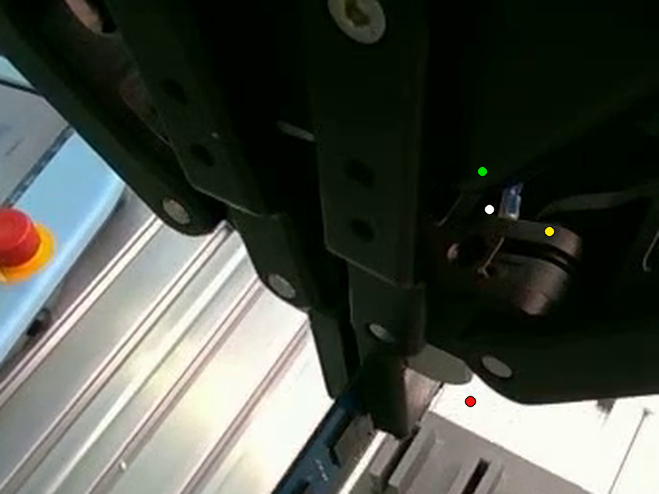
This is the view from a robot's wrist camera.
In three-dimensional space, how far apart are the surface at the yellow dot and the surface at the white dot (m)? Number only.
0.010
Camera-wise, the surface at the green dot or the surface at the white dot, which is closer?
surface at the green dot
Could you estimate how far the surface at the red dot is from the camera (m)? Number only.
0.378
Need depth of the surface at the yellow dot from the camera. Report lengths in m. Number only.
0.109
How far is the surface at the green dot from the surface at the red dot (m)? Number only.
0.309
